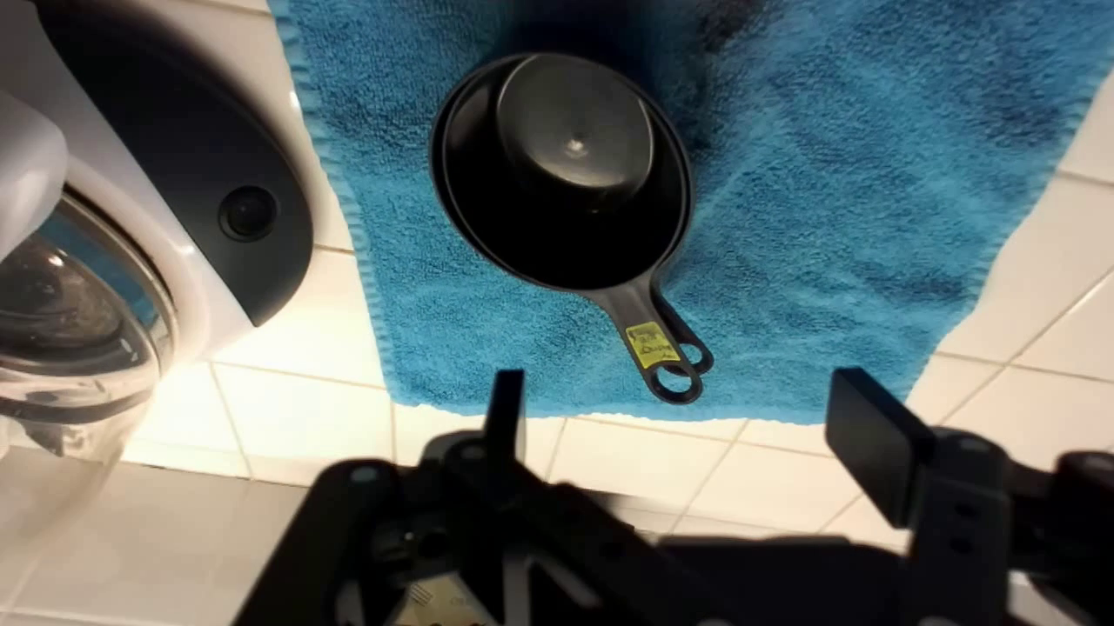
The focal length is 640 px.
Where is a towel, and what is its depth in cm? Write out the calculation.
Position in the image: (826, 217)
Edges: (344, 212), (1029, 212)
Size in the image = 1029 - 344 = 685 px
Real size ≈ 29.0 cm
Depth = focal length × real size / size in the image = 640 × 29.0 / 685 = 27.1 cm
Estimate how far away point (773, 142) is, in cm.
24.4
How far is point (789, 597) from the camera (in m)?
0.085
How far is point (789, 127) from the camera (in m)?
0.239
